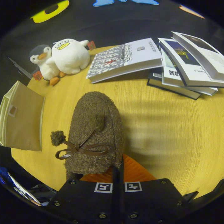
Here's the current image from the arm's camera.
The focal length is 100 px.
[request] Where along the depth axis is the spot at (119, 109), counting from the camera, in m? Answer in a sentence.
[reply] Seen from the camera, the spot at (119, 109) lies at a depth of 0.283 metres.
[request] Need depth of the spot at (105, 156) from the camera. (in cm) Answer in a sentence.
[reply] The spot at (105, 156) has a depth from the camera of 10.3 centimetres.
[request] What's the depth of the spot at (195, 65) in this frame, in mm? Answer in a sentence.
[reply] The spot at (195, 65) sits 162 millimetres from the camera.
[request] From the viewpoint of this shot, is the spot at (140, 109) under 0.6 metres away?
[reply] yes
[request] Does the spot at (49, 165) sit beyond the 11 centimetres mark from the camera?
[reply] yes
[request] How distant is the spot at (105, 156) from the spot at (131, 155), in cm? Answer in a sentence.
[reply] Between the spot at (131, 155) and the spot at (105, 156), the distance is 14.6 centimetres.
